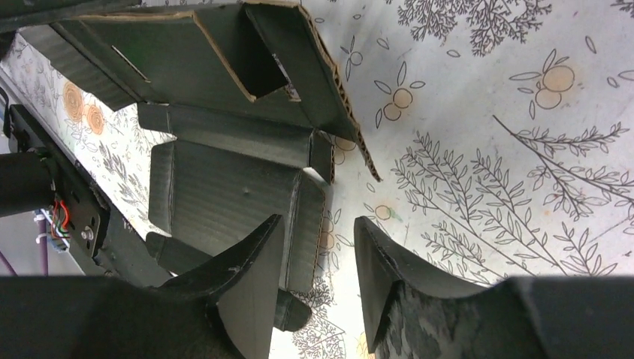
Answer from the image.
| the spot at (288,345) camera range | 22.6 cm |
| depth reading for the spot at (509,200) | 13.9 cm |
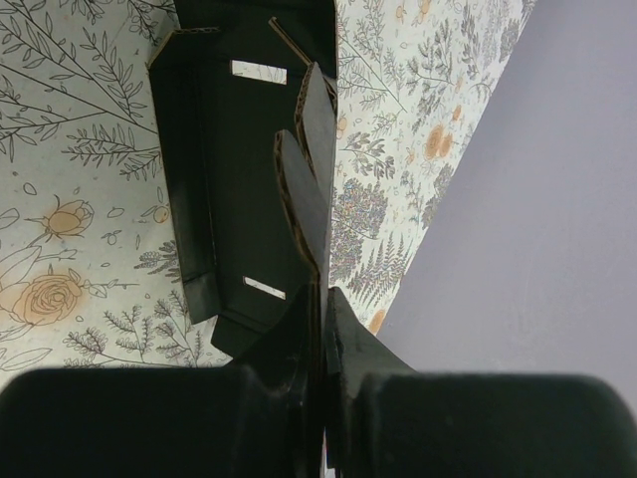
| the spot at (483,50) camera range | 49.5 cm |
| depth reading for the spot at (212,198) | 23.4 cm |
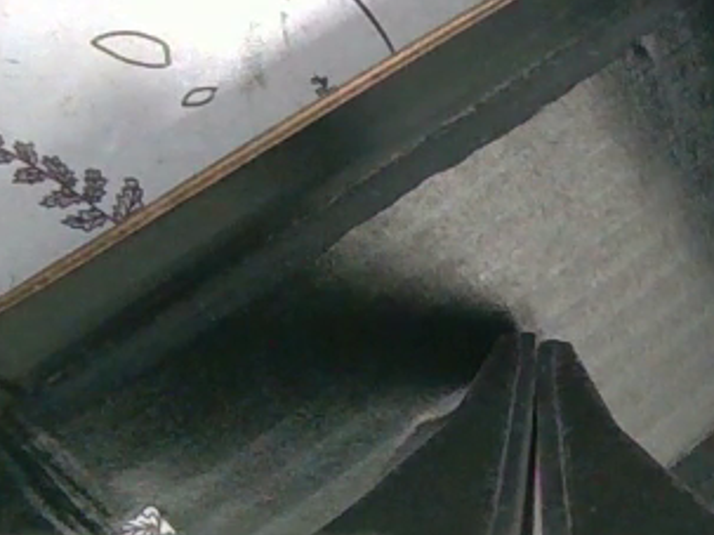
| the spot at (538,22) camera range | 13.4 cm |
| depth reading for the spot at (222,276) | 13.6 cm |
